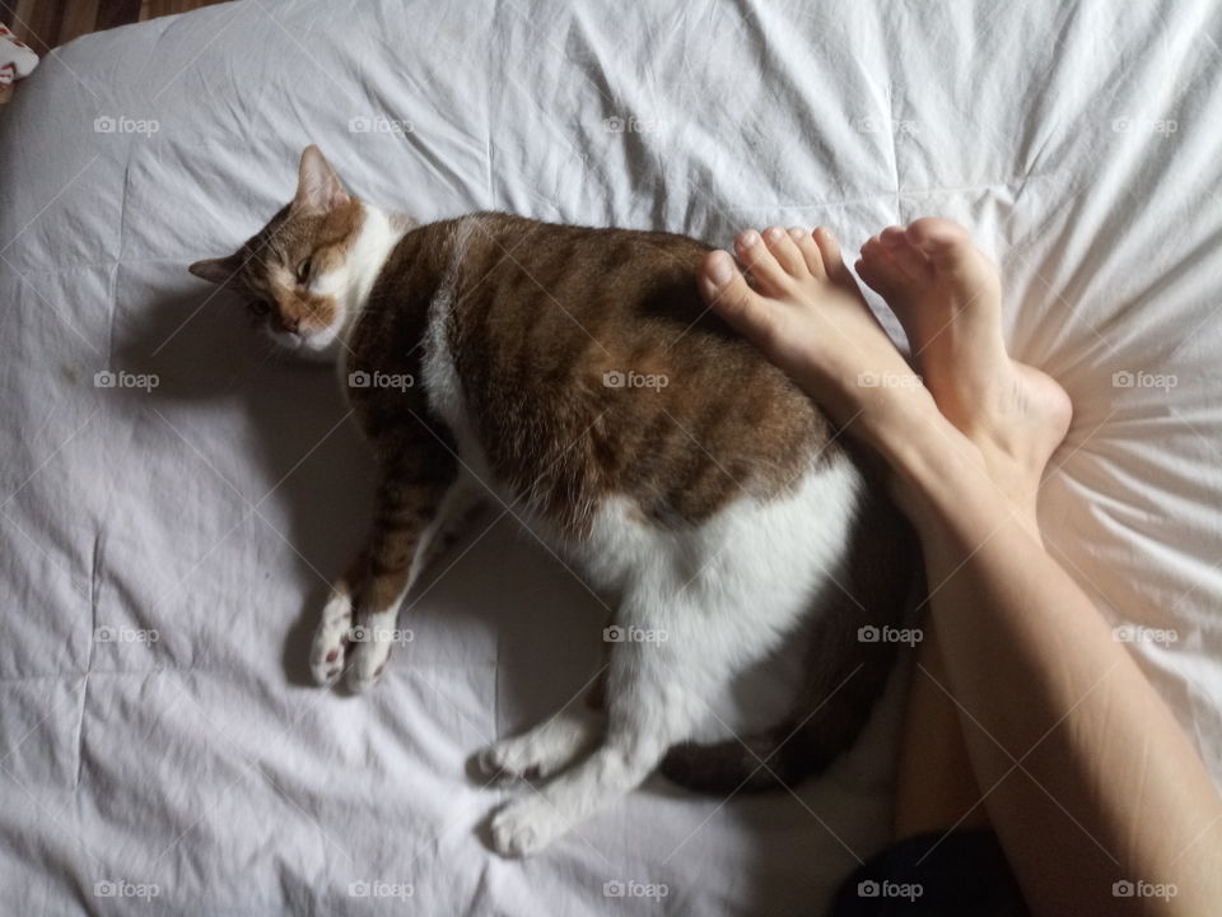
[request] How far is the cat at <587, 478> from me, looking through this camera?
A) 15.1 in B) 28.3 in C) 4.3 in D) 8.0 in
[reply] B
